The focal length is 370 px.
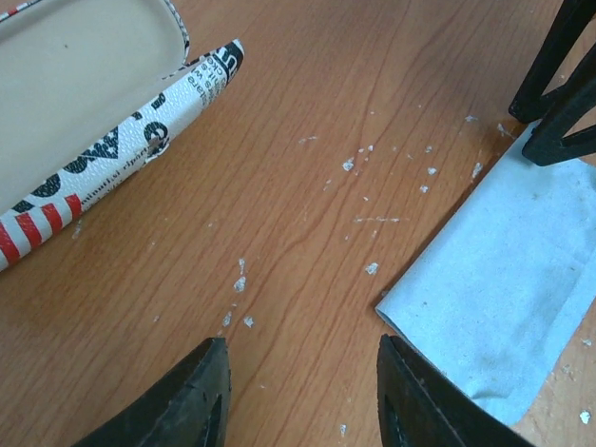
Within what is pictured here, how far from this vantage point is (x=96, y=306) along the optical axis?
15.6 centimetres

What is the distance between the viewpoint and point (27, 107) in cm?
16.7

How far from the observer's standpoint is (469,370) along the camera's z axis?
0.498 ft

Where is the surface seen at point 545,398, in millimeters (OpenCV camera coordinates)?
(100, 71, 149)

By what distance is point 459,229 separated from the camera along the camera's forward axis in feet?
0.588

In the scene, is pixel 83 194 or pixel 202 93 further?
pixel 202 93

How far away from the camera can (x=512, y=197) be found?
0.618 ft

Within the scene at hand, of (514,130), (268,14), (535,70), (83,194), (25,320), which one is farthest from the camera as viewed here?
(268,14)

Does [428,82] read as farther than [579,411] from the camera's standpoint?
Yes

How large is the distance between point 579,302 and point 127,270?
203mm

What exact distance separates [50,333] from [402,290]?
14.9 cm

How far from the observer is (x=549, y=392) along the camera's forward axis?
0.151 metres

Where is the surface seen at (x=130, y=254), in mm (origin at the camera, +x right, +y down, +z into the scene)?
(-75, 14, 166)

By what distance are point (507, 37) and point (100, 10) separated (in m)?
0.240

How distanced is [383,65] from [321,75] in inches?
1.55

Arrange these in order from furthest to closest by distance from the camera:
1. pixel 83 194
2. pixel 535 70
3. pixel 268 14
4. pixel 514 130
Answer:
1. pixel 268 14
2. pixel 514 130
3. pixel 535 70
4. pixel 83 194

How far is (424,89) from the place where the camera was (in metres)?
0.218

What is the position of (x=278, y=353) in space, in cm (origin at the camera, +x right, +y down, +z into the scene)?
(-0.8, 5.3, 15.2)

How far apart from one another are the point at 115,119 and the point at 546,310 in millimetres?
220

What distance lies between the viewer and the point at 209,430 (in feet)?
0.270

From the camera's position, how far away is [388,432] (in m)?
0.086

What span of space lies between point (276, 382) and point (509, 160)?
0.164 meters

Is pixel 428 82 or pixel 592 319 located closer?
pixel 592 319
